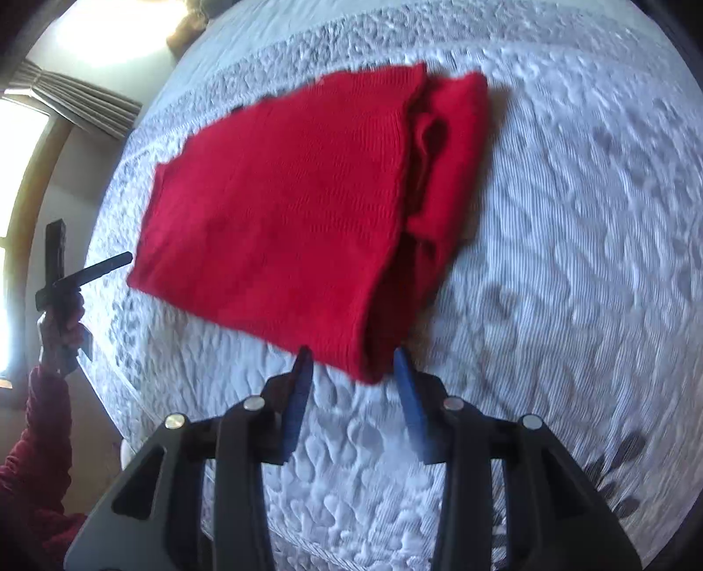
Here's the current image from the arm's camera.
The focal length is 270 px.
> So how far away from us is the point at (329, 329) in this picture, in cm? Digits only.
17.2
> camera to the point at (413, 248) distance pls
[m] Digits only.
0.163
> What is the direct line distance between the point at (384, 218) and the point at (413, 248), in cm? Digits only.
2.7
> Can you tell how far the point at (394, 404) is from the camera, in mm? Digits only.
157
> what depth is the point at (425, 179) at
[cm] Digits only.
16.1
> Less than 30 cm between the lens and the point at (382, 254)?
Yep.
